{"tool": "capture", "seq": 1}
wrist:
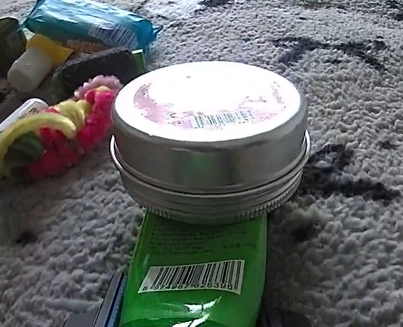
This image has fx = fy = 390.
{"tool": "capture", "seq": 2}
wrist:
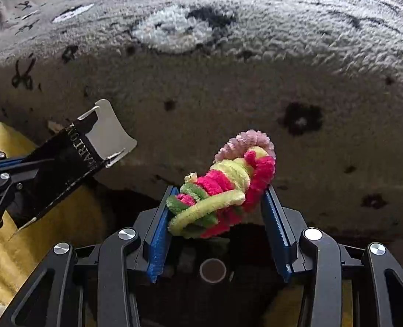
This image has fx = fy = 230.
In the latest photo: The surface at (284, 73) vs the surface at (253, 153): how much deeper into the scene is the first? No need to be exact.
2 centimeters

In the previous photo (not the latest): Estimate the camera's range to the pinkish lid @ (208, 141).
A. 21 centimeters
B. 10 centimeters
B

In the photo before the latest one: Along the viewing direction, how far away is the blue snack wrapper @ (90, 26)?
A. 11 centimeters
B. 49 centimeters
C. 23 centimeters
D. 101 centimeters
C

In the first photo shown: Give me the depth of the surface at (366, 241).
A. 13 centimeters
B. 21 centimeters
A

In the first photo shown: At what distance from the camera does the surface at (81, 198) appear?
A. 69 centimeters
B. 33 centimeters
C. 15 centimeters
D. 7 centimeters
C

